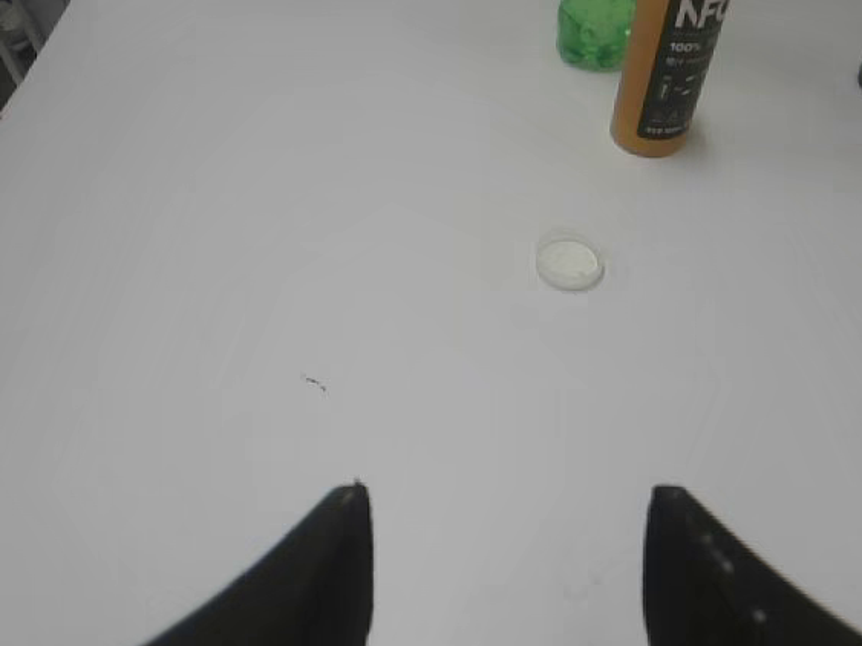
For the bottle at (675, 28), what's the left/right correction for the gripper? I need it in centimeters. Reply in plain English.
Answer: The lateral offset of the bottle at (675, 28) from the gripper fingertips is 9.6 cm right.
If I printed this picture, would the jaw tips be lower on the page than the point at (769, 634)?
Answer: No.
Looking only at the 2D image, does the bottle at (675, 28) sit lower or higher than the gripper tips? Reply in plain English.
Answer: In the 2D image, the bottle at (675, 28) appears higher than the gripper tips.
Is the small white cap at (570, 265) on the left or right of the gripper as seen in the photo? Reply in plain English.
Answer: Horizontally, the small white cap at (570, 265) is offset from the gripper to the right.
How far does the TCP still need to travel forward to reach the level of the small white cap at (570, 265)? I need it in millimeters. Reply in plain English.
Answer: For the fingertips to be even with the small white cap at (570, 265), the arm must advance 326 mm.
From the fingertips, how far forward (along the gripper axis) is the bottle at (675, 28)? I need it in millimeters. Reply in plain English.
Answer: Projected onto the approach axis, the distance from the fingertips to the bottle at (675, 28) comes to 354 mm.
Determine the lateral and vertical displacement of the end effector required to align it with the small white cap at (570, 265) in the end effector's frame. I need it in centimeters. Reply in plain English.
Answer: In the end effector's frame, pointing the fingers straight at the small white cap at (570, 265) calls for a shift of 4.0 cm right and 3.9 cm down.
